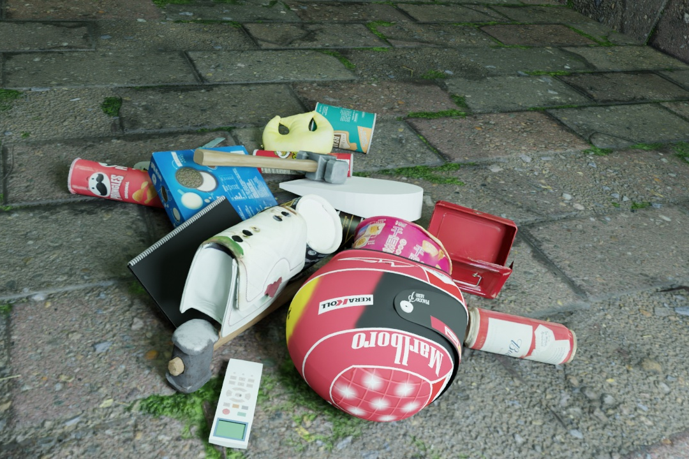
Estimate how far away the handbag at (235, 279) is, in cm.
83.9
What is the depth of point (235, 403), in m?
0.796
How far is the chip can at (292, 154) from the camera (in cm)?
127.6
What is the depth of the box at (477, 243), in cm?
107.2
